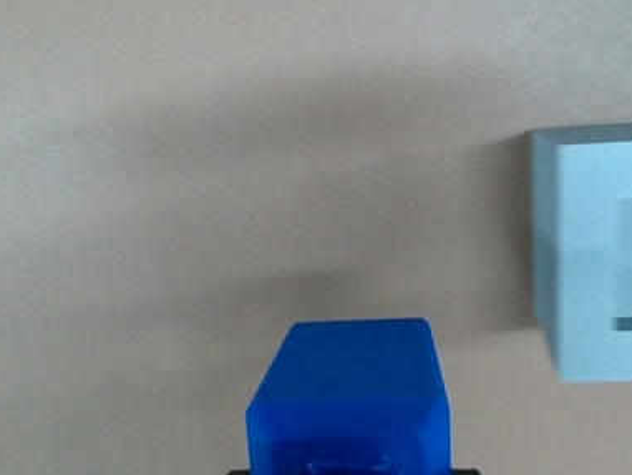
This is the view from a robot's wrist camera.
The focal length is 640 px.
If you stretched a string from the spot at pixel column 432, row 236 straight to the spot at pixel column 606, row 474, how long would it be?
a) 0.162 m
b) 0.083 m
a
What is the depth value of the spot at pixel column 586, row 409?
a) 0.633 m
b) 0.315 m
b
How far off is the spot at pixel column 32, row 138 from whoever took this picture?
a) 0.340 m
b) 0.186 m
a
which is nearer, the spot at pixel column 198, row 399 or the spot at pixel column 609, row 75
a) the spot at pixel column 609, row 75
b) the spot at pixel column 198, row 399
a
